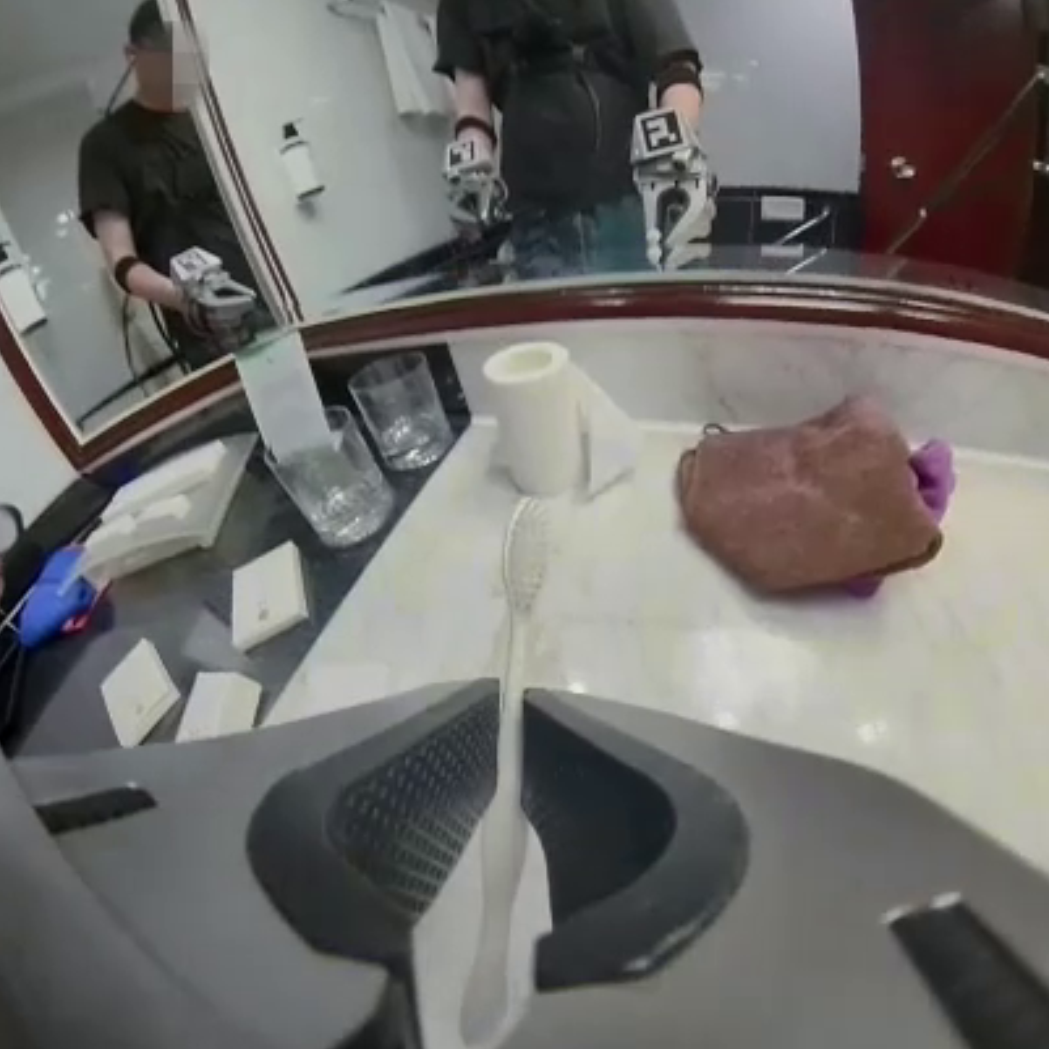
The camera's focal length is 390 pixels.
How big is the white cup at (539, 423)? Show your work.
Real size ≈ 11.7 cm
Edge pixels: (524, 346), (554, 495)
Apparent size = √((554 − 524)² + (495 − 346)²) = 152 px
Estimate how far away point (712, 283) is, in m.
0.26
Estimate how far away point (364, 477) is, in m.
0.32
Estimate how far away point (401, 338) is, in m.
0.38
